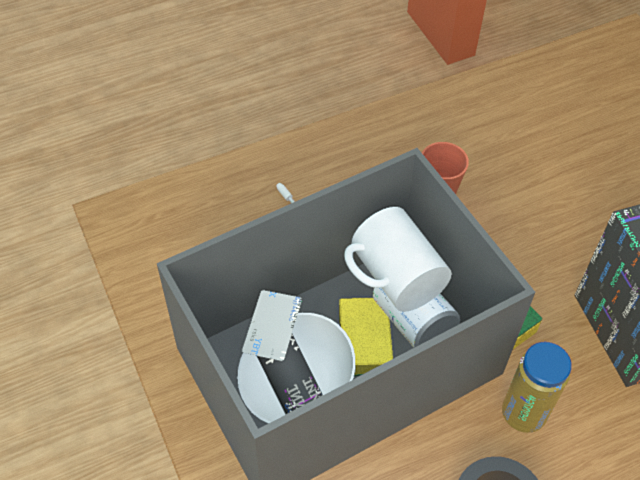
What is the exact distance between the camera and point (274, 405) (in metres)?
1.241

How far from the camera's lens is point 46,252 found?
2275 mm

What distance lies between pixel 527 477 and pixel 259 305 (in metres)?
0.399

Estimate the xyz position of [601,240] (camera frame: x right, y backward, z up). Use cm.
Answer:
(37.9, -123.8, -0.1)

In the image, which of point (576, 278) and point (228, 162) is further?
point (228, 162)

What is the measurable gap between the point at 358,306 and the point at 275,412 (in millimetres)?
191

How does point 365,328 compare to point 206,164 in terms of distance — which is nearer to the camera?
point 365,328

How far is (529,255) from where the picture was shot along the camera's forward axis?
1.401 metres

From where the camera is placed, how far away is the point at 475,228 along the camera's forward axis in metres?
1.158

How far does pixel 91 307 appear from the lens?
86.13 inches

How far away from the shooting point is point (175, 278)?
3.778ft

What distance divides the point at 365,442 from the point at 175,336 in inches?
11.63

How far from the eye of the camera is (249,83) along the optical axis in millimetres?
2612

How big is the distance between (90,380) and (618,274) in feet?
4.221

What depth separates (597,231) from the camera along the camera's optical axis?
1.428 meters

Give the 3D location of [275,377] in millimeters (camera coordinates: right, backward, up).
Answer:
(-55, -1131, -169)
